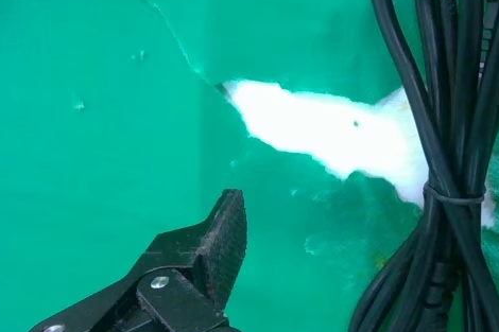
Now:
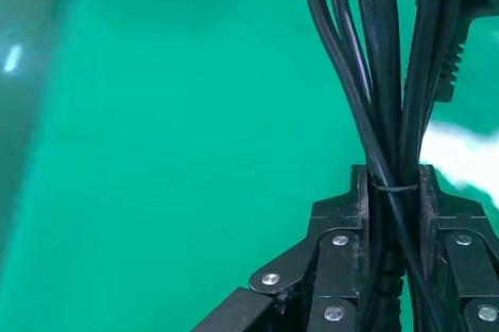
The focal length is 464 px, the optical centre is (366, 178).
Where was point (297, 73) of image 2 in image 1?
[107, 44]
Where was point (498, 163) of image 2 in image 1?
[386, 127]
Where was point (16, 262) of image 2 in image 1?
out of view
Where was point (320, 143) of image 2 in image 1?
[157, 136]
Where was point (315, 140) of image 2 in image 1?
[151, 133]
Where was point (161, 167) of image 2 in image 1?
out of view
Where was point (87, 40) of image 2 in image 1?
out of view
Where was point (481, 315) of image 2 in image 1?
on the gripper
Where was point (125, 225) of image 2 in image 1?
out of view
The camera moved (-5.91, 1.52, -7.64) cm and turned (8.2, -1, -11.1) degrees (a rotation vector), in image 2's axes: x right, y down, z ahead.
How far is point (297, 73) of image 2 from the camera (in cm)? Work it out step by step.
Match in image 1: (107, 44)
Lens distortion: small
Corrected for the turn = (107, 44) rotated by (-8.2, 1, 11.1) degrees = (150, 70)
Parallax in x = 150 - 297 = -147 px
Pixels from centre = 150 - 366 = -216 px
Depth = (focal length * move right - pixels from centre * move ahead) / parallax = (464 * (-5.91) - (-216) * (-7.64)) / (-147) = (-2742.24 - 1650.24) / (-147) = -4392.48 / (-147) = 29.9 cm
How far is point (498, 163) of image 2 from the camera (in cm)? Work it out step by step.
Match in image 1: (386, 127)
Lens distortion: small
Corrected for the turn = (386, 127) rotated by (-8.2, 1, 11.1) degrees = (397, 199)
Parallax in x = 397 - 498 = -101 px
Pixels from centre = 397 - 366 = 31 px
Depth = (focal length * move right - pixels from centre * move ahead) / parallax = (464 * (-5.91) - 31 * (-7.64)) / (-101) = (-2742.24 - (-236.84)) / (-101) = -2505.4 / (-101) = 24.8 cm
